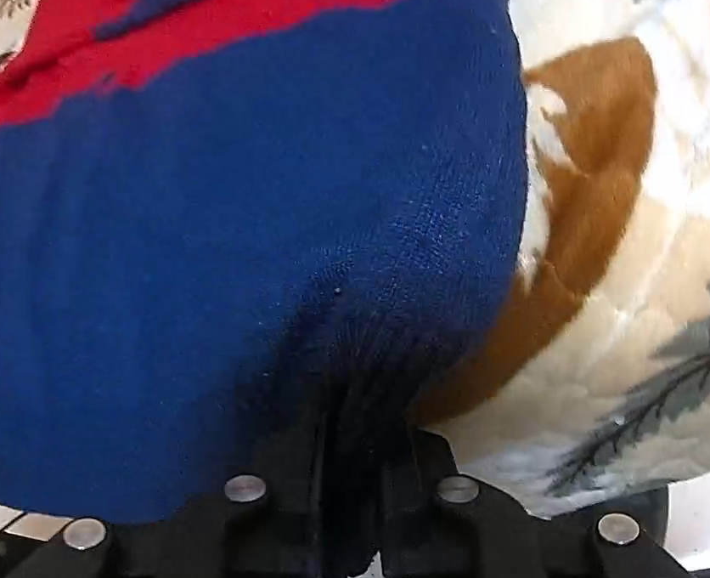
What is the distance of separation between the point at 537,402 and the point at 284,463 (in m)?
0.09

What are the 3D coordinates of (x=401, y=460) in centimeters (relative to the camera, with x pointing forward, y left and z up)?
(9.3, -0.9, -3.2)

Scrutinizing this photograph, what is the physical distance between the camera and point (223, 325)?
0.15 m

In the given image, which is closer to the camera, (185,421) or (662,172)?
(662,172)

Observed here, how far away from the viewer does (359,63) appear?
6.84 inches

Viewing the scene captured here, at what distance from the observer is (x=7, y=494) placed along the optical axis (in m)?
0.18

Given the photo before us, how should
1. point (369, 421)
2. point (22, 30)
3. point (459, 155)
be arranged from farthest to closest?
1. point (22, 30)
2. point (459, 155)
3. point (369, 421)

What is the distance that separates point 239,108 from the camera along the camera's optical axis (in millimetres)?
187

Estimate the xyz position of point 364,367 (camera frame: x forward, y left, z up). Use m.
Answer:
(0.110, -0.002, -0.017)

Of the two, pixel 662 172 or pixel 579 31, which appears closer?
pixel 662 172

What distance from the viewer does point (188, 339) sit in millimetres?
157

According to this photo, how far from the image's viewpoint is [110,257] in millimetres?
184

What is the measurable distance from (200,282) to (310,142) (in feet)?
0.19

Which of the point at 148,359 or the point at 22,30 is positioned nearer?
the point at 148,359

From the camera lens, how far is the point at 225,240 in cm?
16.2

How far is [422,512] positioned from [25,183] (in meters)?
0.26

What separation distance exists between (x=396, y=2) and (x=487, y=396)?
0.15 meters

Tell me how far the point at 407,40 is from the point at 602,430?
0.15 m

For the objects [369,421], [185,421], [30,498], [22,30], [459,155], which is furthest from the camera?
[22,30]

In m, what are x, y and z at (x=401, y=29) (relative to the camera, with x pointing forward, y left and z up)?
(0.174, -0.018, 0.095)

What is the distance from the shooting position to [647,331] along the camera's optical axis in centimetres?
13.4

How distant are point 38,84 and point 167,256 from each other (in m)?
0.25

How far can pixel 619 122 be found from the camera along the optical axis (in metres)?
0.13
